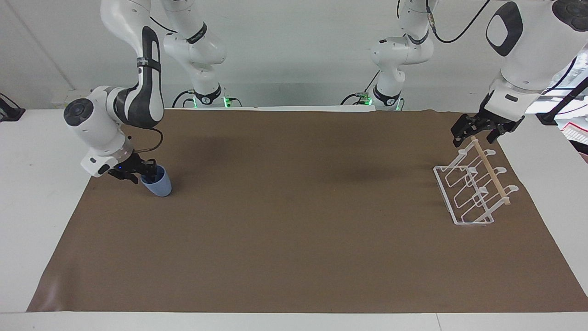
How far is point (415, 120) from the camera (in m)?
1.217
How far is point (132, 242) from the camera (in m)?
0.891
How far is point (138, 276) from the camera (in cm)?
83.1
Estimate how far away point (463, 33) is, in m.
1.618
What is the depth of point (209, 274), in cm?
83.9
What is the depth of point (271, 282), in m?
0.827
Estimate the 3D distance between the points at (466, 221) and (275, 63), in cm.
134.8
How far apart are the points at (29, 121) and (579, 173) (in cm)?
222.3
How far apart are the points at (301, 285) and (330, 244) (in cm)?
15.6
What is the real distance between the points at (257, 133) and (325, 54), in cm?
85.3
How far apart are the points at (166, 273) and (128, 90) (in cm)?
52.8
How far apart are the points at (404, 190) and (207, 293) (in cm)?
73.1
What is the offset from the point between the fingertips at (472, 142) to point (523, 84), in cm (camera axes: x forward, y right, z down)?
-20.5, -3.2, -9.2
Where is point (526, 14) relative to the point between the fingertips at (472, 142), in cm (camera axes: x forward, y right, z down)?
-22.4, -4.4, -21.4
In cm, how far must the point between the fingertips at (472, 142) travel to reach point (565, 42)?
31.4
